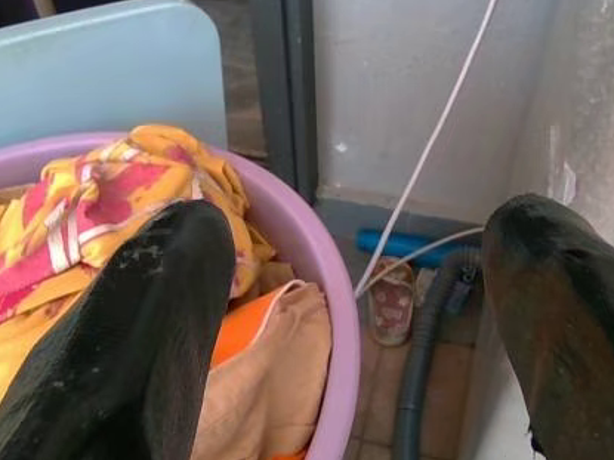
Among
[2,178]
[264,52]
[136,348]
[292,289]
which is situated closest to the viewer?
[136,348]

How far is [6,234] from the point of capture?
0.33m

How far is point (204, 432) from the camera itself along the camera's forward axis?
0.26 m

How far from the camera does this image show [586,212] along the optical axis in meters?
0.31

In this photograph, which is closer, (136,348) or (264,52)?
(136,348)

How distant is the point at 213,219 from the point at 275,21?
31.51 inches

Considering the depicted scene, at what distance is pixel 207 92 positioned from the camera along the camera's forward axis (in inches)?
19.85

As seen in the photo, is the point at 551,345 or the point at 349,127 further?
the point at 349,127

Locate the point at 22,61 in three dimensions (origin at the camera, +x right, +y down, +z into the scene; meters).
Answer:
(-0.203, -0.121, 0.427)

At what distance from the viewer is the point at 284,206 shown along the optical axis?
38.4 cm

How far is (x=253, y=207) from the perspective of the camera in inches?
16.07

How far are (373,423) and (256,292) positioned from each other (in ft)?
2.02

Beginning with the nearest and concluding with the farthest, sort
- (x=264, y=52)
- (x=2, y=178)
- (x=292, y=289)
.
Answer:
(x=292, y=289) < (x=2, y=178) < (x=264, y=52)

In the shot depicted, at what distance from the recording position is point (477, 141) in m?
0.92

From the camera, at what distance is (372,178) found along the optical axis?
1.03 metres

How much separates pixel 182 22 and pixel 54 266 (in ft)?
0.82

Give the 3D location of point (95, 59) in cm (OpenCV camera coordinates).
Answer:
(-15.9, -12.9, 44.9)

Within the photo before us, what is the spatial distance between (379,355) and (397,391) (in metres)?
0.06

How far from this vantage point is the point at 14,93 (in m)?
0.43

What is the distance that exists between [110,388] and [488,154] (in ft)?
3.03

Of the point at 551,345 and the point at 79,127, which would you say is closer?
the point at 551,345

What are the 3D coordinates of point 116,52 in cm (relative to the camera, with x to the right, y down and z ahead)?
(-14.5, -13.6, 45.4)

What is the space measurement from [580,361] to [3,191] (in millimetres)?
425
